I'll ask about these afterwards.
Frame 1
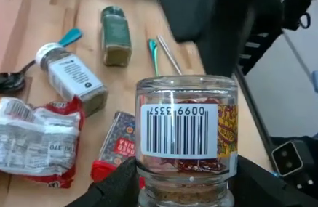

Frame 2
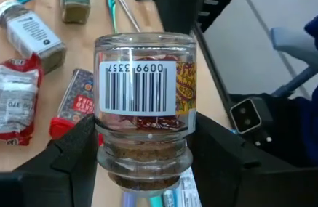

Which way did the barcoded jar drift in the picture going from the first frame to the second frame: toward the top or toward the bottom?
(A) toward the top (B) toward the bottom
A

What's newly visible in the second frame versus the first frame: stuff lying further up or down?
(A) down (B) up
A

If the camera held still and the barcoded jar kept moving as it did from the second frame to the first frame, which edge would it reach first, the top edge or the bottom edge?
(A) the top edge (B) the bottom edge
B

